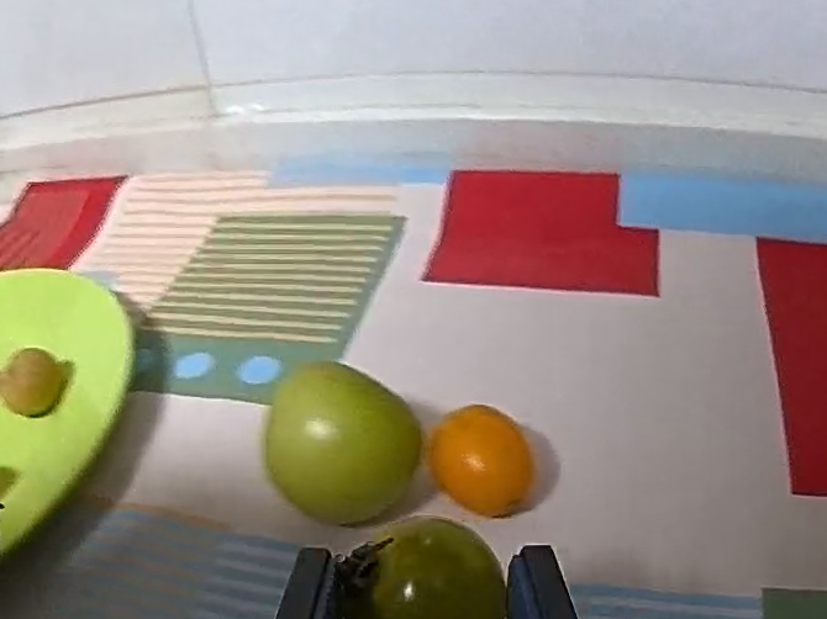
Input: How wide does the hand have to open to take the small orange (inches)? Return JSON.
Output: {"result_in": 1.3}
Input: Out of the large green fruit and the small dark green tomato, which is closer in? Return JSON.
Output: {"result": "small dark green tomato"}
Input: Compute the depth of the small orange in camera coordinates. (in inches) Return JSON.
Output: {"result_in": 9.0}
